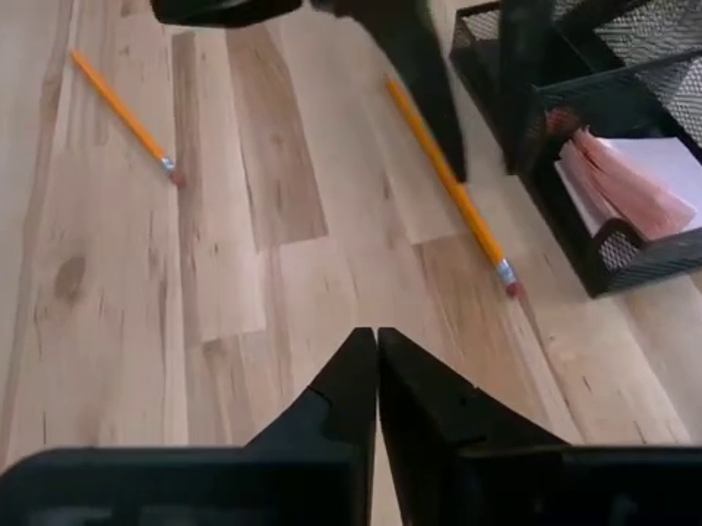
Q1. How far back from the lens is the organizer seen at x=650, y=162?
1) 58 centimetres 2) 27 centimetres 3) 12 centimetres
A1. 2

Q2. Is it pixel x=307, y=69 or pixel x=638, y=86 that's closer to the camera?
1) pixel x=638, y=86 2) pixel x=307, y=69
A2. 1

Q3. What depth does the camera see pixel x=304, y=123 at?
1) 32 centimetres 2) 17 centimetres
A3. 1

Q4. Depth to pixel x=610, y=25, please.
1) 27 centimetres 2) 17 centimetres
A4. 1

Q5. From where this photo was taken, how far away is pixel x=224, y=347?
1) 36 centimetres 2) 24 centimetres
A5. 2

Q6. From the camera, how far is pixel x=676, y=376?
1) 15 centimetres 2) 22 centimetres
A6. 2

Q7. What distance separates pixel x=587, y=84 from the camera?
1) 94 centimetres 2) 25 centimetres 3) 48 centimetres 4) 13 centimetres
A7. 2

